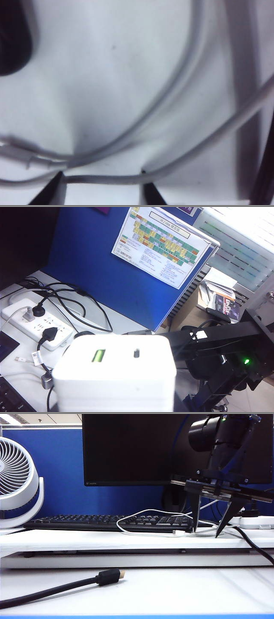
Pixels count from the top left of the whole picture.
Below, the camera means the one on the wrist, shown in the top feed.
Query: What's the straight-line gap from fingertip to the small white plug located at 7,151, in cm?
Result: roughly 5.3 centimetres
